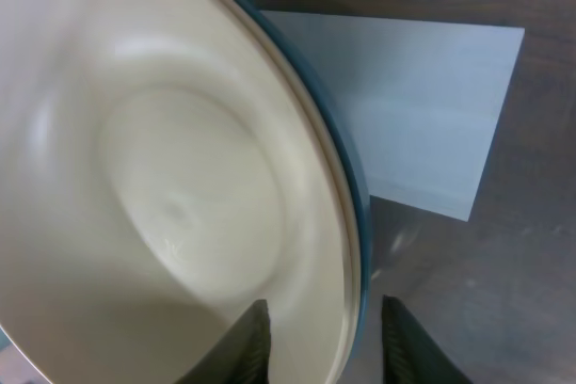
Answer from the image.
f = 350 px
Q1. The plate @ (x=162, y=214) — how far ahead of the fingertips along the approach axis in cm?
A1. 9.7 cm

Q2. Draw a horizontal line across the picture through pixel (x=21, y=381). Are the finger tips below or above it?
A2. above

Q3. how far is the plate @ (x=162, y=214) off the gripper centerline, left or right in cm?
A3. 8.6 cm left

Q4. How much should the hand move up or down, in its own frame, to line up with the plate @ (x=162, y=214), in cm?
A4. 2.1 cm down

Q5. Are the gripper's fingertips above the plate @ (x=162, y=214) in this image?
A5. no

